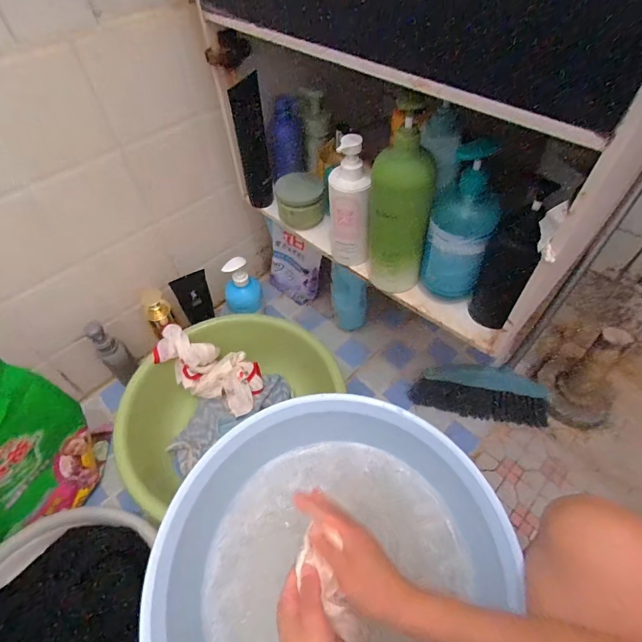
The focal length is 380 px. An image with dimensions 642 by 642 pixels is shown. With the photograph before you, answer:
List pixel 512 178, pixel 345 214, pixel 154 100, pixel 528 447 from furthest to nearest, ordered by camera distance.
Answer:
pixel 528 447
pixel 154 100
pixel 345 214
pixel 512 178

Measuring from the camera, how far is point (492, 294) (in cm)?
52.3

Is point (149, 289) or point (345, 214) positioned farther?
point (149, 289)

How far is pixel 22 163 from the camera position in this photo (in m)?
0.591

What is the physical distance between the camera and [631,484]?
0.784 metres

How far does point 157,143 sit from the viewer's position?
70.2 centimetres

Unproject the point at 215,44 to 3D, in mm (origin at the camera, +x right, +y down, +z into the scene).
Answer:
(-157, -413, 568)

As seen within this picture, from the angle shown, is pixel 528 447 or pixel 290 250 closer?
pixel 528 447

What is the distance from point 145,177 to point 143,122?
0.096 m

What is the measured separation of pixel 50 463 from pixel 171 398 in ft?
0.736

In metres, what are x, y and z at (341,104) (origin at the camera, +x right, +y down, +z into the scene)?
(0.038, -0.403, 0.706)

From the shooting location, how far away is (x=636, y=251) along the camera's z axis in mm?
748

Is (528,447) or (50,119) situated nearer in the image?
(50,119)

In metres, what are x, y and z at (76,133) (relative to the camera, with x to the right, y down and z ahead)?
(-0.391, -0.300, 0.607)

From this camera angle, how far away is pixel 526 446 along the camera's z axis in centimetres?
82.1

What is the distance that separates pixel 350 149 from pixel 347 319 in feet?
1.736

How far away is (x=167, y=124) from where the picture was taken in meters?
0.694

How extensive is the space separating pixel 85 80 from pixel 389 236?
50.5cm

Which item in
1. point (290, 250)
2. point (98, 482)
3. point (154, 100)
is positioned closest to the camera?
point (154, 100)

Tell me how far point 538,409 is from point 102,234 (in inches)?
38.60

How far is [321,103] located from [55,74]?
415mm

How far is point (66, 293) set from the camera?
755 mm

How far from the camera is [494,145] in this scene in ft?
1.365
